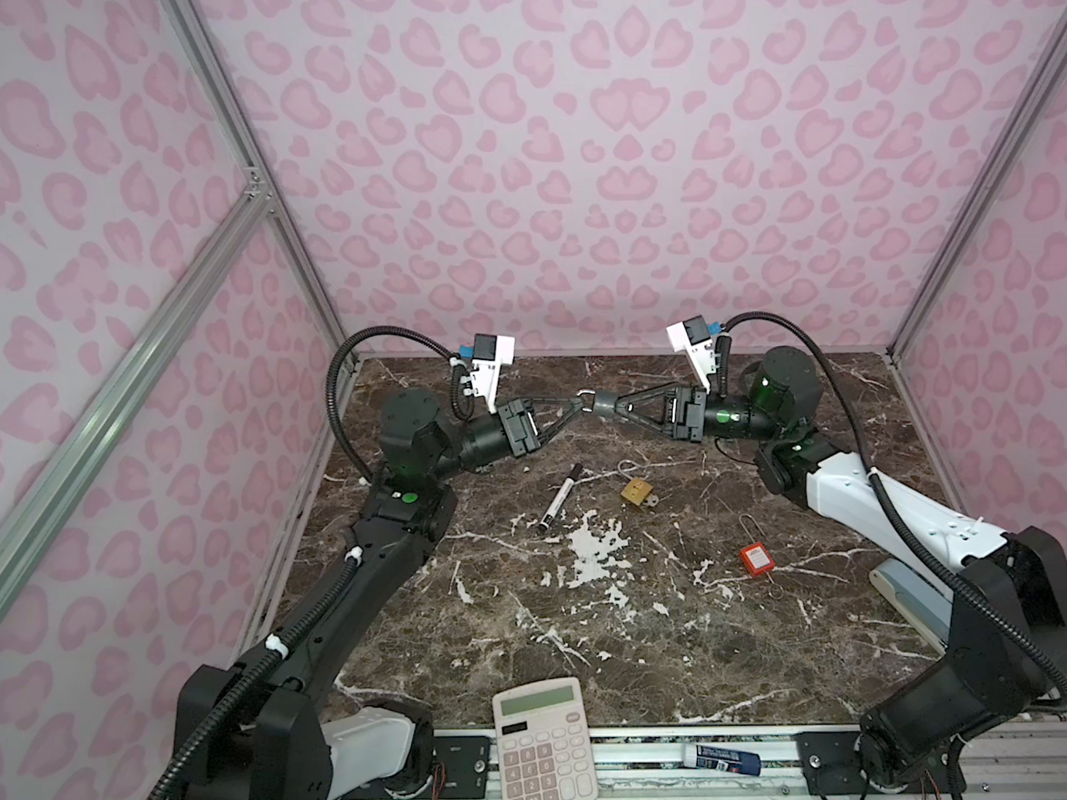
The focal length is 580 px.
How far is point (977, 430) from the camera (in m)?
1.037
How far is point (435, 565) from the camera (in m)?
0.933
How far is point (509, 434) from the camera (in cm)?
62.2
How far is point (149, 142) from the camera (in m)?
0.737
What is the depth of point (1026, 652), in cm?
41.0
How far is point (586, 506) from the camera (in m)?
0.997
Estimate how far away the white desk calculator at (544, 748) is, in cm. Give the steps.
Physical size ≈ 11.8 cm
Endpoints: (498, 756), (589, 741)
Size in the image = sqrt((589 - 498)^2 + (756 - 741)^2) = 92 px
Depth = focal length * physical size / size in the image = 580 * 11.8 / 92 = 74.4 cm
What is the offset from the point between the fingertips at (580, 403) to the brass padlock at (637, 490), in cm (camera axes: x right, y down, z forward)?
9.2, 15.2, 31.2
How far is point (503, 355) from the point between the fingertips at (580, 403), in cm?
10.8
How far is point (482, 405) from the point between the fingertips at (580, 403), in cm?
11.7
